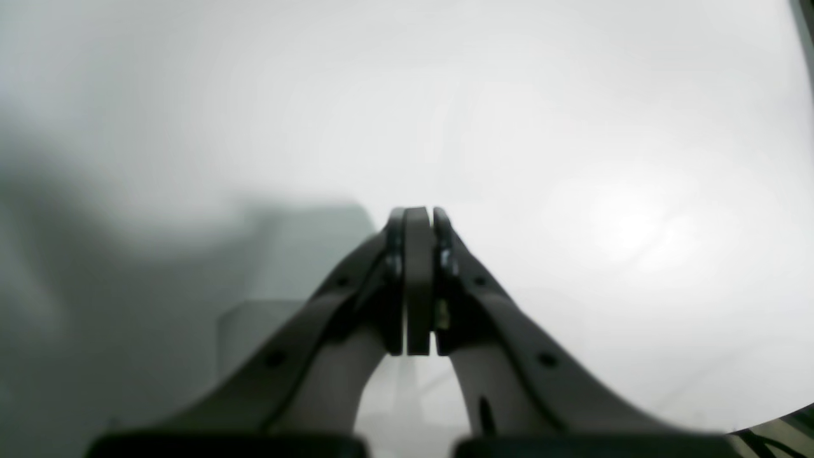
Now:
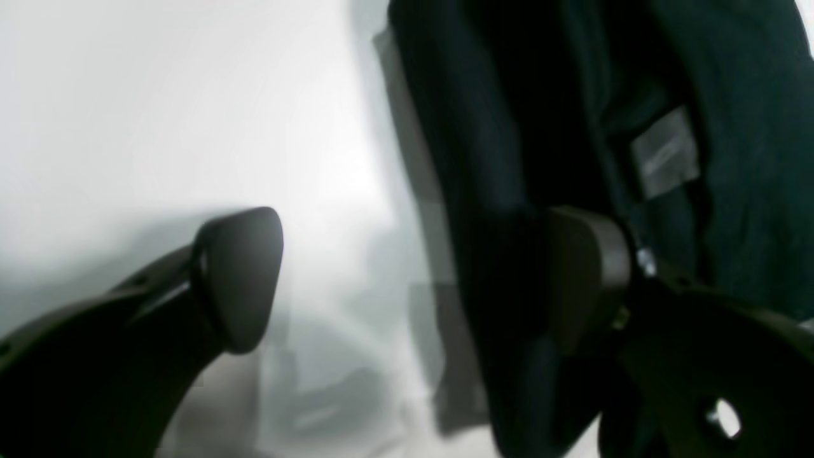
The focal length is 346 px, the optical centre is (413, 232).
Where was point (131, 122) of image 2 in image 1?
out of view
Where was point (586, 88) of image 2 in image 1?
out of view
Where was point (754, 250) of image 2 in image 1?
out of view
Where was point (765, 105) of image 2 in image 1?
out of view
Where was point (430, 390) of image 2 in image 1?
out of view
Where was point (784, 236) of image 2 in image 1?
out of view
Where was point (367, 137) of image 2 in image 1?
out of view
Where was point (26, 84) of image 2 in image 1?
out of view
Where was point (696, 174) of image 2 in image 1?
out of view
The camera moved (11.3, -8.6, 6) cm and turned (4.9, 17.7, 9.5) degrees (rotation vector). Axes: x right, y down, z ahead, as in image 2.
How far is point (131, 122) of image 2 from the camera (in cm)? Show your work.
Match in image 1: out of view, so can't triangulate
Depth ~ 10.8 cm
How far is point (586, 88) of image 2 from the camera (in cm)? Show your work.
Match in image 1: out of view, so can't triangulate
Depth ~ 11.0 cm
